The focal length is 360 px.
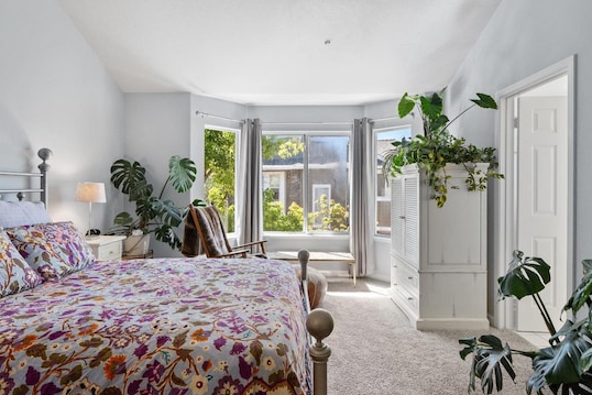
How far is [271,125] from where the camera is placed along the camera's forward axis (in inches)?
204

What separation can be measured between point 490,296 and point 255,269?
235 centimetres

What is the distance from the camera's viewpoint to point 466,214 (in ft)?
10.3

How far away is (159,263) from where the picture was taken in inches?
91.8

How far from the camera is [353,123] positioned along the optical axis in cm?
501

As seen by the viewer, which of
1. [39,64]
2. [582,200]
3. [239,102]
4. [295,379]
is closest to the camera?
[295,379]

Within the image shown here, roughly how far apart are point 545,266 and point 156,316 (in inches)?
72.4

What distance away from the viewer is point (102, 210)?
4045 mm

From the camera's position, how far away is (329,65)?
392 cm

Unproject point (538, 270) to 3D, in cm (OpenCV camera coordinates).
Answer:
(122, 36, 181)

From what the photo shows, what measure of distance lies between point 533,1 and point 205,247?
3325 millimetres

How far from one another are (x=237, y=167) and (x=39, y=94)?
2.54 meters

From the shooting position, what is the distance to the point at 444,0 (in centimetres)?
302

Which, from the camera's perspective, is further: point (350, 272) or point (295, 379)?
point (350, 272)

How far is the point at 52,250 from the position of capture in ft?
6.67

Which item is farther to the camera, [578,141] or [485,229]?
[485,229]

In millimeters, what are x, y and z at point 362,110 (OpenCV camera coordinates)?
(946, -1239, 5108)

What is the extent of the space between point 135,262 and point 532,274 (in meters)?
2.32

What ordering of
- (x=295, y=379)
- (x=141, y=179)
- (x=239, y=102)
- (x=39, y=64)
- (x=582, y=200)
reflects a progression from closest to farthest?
(x=295, y=379) → (x=582, y=200) → (x=39, y=64) → (x=141, y=179) → (x=239, y=102)

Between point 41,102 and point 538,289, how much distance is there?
149 inches

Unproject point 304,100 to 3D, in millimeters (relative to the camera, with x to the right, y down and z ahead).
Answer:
(110, -1317, 4868)

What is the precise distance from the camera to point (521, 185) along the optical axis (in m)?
3.06

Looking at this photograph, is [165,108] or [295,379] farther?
[165,108]
